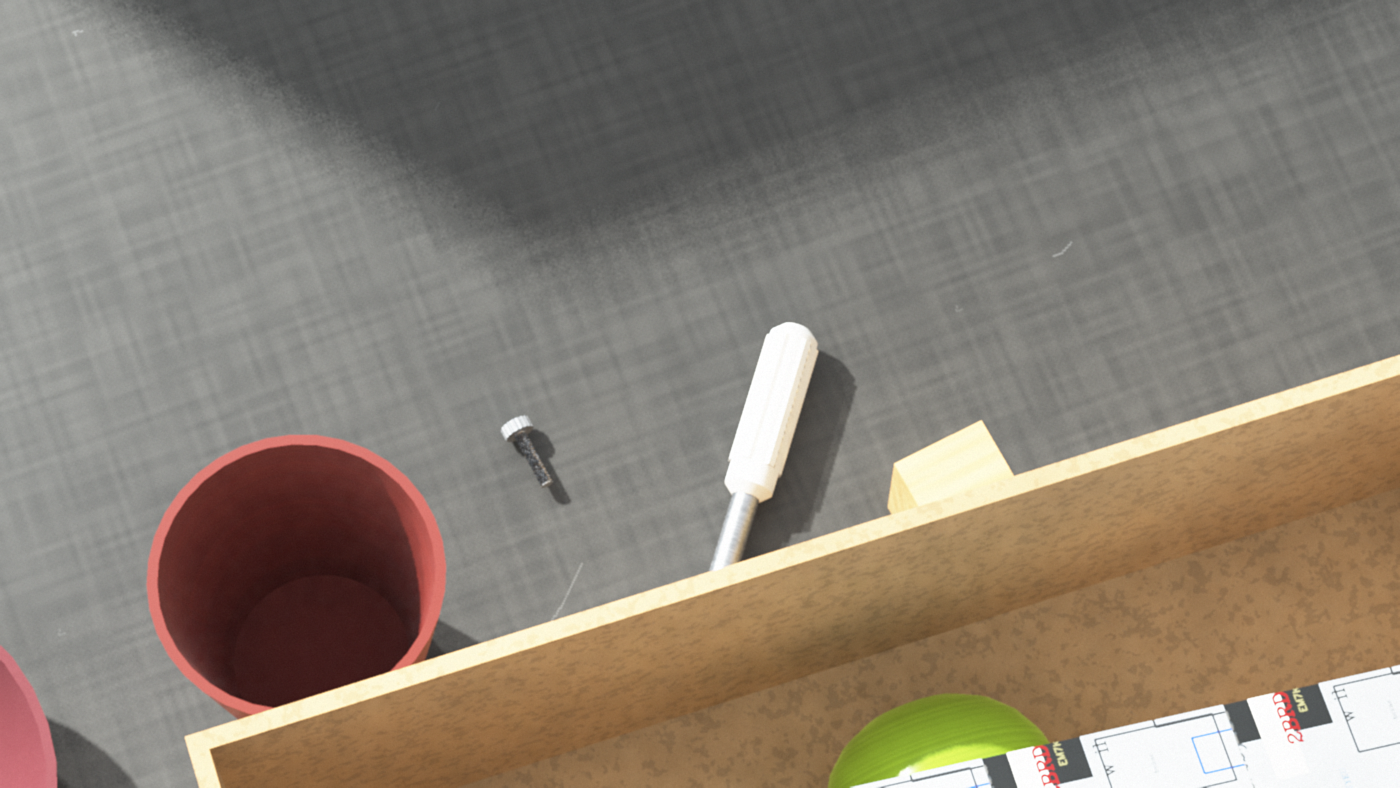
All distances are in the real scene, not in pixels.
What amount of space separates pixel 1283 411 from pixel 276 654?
0.32 metres

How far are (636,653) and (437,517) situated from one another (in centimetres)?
12.5

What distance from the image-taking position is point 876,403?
1.23 meters

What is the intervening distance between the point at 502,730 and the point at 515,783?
4.6 centimetres

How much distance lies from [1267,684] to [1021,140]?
19.5cm

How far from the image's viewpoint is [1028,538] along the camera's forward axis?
1.13 m

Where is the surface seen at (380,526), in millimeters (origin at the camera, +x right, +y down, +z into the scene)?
(-94, 39, 1160)

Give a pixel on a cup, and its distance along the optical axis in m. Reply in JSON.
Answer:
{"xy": [295, 573], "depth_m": 1.199}

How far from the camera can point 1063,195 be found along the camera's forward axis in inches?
49.32

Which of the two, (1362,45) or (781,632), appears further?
(1362,45)

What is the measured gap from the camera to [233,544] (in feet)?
3.82

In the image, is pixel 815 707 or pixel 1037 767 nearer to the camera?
pixel 1037 767

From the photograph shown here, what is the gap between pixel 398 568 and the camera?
3.844ft

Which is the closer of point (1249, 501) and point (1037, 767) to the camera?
point (1037, 767)

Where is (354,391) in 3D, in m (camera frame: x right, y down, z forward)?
(-0.108, -0.001, 1.228)

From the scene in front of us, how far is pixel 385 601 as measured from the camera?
1.20m

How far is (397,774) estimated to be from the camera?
1.15 m

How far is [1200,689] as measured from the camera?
1.19m
